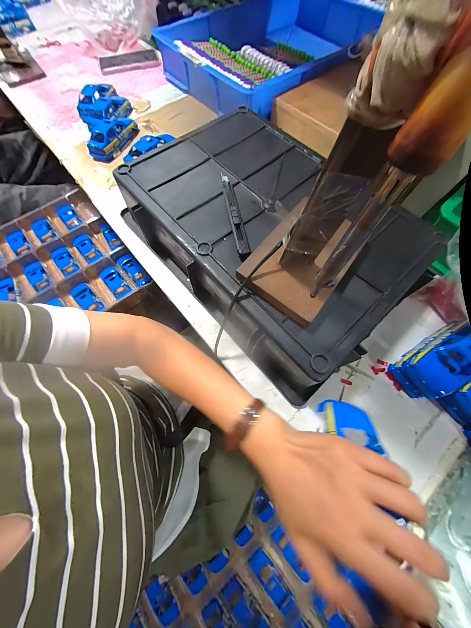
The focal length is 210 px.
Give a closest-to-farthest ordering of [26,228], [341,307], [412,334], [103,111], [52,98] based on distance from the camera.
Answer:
[341,307]
[412,334]
[103,111]
[52,98]
[26,228]

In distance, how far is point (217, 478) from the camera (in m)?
0.42

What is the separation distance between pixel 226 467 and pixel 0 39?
4.002ft

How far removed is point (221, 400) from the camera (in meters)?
0.23

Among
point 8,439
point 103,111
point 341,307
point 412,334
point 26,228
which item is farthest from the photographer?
point 26,228

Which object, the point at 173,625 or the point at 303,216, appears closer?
the point at 303,216

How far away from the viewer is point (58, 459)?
0.516 feet

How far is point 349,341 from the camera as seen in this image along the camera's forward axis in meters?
0.23

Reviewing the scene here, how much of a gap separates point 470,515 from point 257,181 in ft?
1.66

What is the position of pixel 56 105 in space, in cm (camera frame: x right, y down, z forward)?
(-47.5, -55.1, 55.7)

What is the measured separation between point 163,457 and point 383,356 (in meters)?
0.37

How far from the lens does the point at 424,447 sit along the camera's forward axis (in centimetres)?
27.1

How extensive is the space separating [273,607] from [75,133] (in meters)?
1.24

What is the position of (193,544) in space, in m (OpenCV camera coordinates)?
(-0.070, 0.384, 0.351)

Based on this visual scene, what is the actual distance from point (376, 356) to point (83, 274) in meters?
0.71

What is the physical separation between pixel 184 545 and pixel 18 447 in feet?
1.20

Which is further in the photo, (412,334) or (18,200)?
(18,200)

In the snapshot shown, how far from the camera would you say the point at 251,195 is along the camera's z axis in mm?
309

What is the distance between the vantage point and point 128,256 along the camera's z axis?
630 mm

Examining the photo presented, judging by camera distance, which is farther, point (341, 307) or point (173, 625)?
point (173, 625)

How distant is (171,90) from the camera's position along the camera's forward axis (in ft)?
1.89

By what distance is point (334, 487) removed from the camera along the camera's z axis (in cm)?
15.9

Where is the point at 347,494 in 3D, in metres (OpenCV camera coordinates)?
(0.082, 0.132, 0.154)
